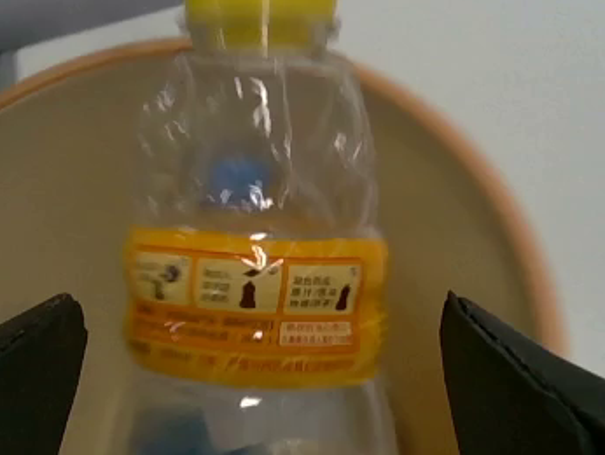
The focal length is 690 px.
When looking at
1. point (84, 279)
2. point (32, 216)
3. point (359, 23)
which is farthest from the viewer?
point (359, 23)

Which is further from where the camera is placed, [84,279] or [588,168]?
[588,168]

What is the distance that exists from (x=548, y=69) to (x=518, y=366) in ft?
1.644

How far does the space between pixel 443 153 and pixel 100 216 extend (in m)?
0.163

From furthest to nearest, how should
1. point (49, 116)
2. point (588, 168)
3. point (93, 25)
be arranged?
point (93, 25), point (588, 168), point (49, 116)

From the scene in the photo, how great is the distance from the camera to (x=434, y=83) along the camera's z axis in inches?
21.92

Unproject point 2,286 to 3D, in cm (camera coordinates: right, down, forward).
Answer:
(-13.2, 2.6, 29.8)

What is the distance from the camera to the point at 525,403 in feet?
0.318

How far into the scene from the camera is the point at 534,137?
0.521 m

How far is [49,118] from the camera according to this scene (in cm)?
27.0

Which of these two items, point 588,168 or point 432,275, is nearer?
point 432,275

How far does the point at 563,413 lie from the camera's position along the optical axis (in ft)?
0.276

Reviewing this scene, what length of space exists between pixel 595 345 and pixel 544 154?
14.9 cm

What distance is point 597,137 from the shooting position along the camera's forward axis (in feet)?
1.688

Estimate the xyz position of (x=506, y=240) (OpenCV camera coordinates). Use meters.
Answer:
(0.065, 0.004, 0.219)

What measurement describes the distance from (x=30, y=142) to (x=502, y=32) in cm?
43.0

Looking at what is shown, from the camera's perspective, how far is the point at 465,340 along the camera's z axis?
0.131 m

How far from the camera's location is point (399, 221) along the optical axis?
0.273m

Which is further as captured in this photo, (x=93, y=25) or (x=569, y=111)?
(x=93, y=25)

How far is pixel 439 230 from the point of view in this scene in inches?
9.96

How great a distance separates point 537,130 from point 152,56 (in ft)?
1.151

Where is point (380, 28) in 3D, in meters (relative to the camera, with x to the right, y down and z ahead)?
(0.067, -0.171, 0.593)

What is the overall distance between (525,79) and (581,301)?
0.192 meters
